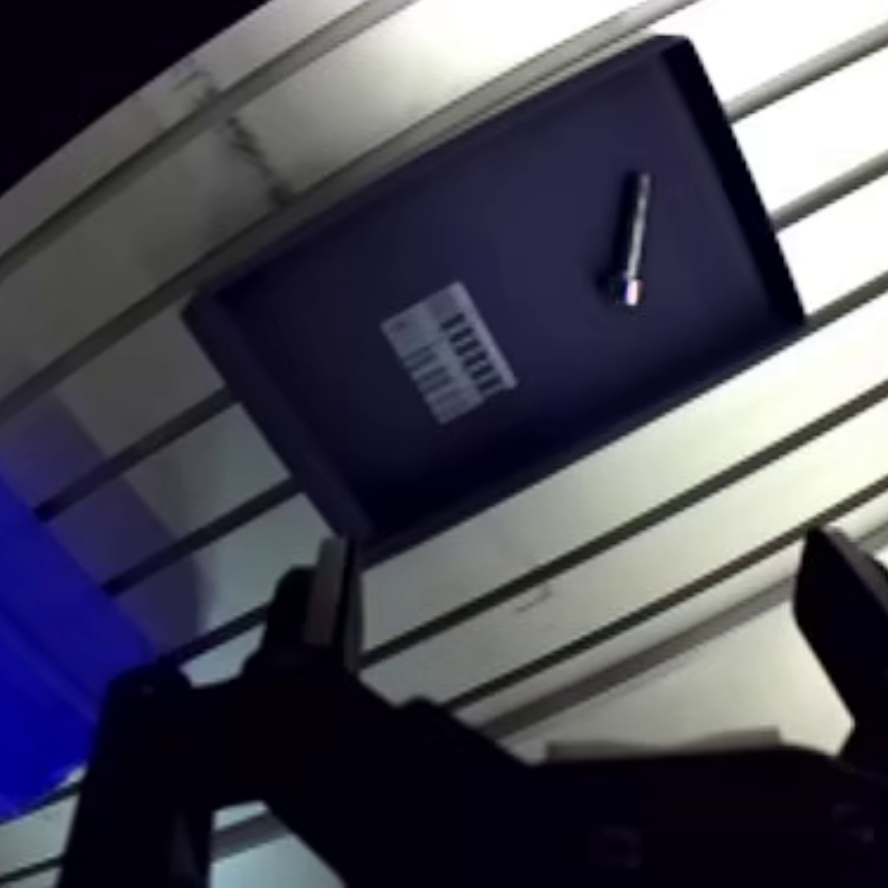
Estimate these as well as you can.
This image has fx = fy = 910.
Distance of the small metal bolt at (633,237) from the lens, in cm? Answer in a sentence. From the lens, the small metal bolt at (633,237) is about 33.3 centimetres away.
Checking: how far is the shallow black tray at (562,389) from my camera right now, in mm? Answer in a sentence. The distance between the lens and the shallow black tray at (562,389) is 369 millimetres.
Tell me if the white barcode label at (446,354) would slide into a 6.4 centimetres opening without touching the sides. yes
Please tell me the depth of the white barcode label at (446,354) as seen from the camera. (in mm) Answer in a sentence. The depth of the white barcode label at (446,354) is 361 millimetres.
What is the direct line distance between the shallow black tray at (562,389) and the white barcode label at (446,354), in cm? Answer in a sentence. From the shallow black tray at (562,389) to the white barcode label at (446,354) it is 5.0 centimetres.
